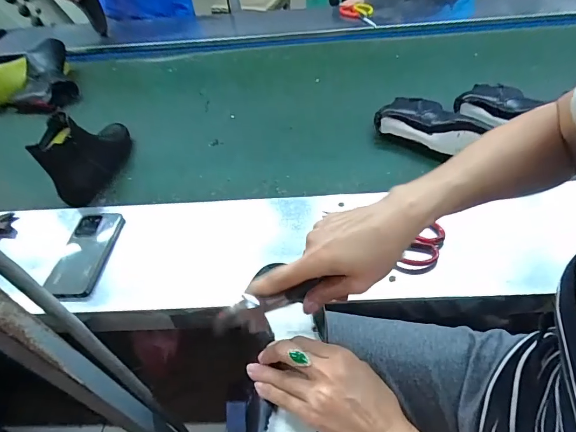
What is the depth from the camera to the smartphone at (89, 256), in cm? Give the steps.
Opposite edges: (110, 213), (61, 299)
Real span across the line of sight ≈ 16.9 cm
Span in the image = √((110 − 61)² + (299 − 213)²) = 99 px
Focal length ≈ 370 px
Distance from the camera = focal length × real span ÷ span in the image = 370 × 16.9 ÷ 99 = 63.2 cm
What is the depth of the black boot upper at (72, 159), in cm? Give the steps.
Opposite edges: (125, 125), (63, 201)
Real span across the line of sight ≈ 20.5 cm
Span in the image = √((125 − 63)² + (201 − 125)²) = 98 px
Distance from the camera = focal length × real span ÷ span in the image = 370 × 20.5 ÷ 98 = 77.4 cm
